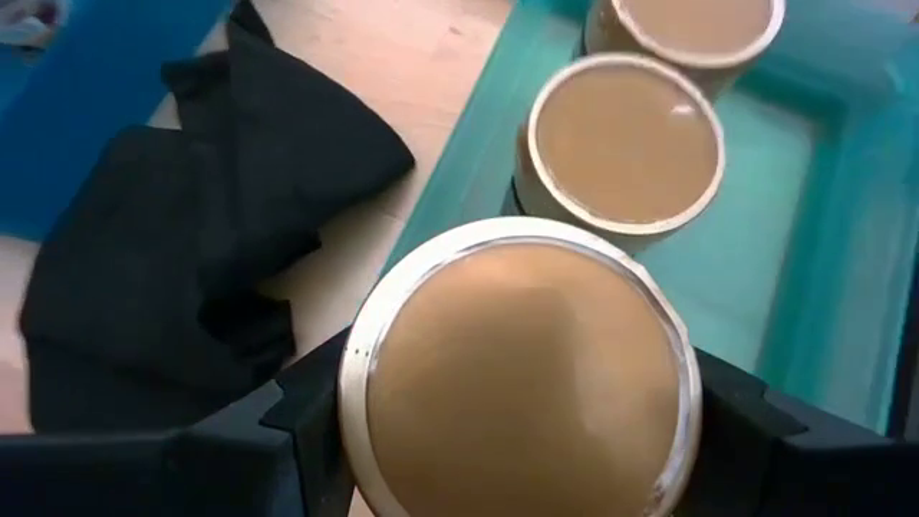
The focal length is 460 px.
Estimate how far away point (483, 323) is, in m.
0.07
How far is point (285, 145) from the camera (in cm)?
18.9
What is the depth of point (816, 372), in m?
0.20
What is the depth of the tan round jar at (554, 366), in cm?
7.1
